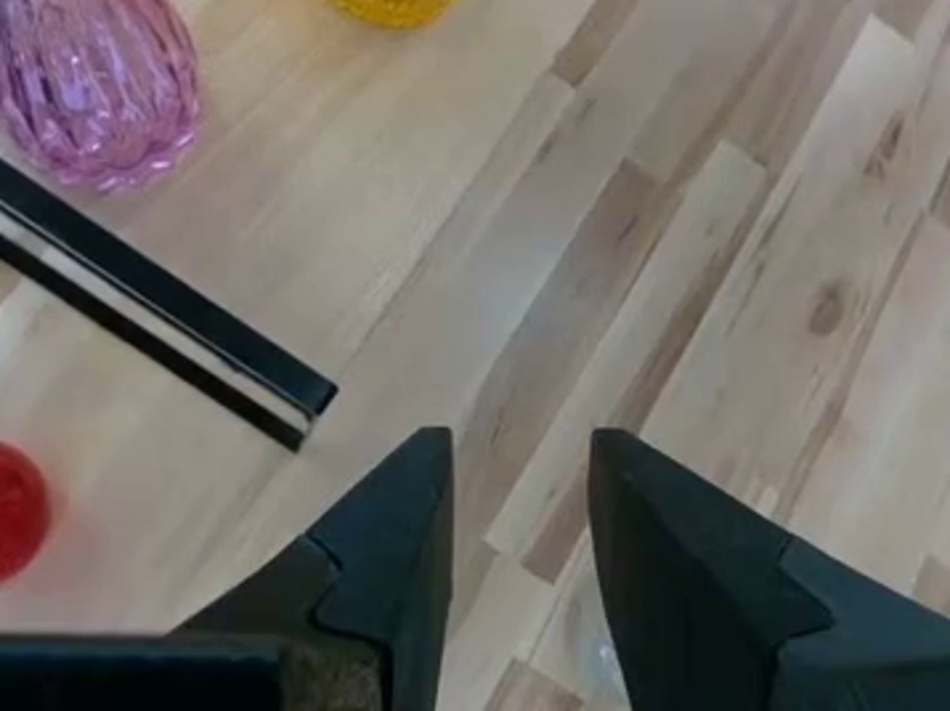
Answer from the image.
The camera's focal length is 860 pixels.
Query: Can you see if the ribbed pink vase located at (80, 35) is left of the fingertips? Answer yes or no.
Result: yes
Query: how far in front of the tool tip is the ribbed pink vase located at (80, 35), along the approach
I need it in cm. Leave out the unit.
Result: 15.0
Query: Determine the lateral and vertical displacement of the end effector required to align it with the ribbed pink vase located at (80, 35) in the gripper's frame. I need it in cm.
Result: left by 11.3, up by 4.8
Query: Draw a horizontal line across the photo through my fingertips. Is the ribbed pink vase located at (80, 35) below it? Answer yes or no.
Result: no
